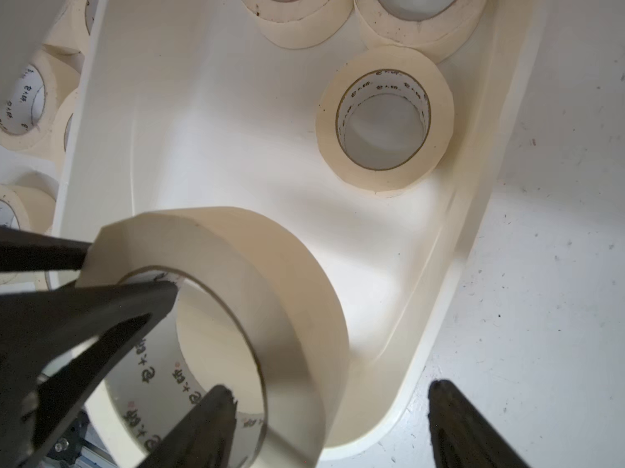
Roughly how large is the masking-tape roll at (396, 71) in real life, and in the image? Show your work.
Real size ≈ 11.3 cm
Opposite edges: (331, 83), (441, 156)
Apparent size = √((441 − 331)² + (156 − 83)²) = 132 px
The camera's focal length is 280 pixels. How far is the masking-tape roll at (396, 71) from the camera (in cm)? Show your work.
Depth = focal length × real size ÷ apparent size = 280 × 11.3 ÷ 132 = 24.0 cm
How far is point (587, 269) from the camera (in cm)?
24.5
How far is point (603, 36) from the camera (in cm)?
24.1
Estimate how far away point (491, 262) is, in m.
0.259
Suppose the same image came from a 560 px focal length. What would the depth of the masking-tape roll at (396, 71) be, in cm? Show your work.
Depth = focal length × real size ÷ apparent size = 560 × 11.3 ÷ 132 = 47.9 cm
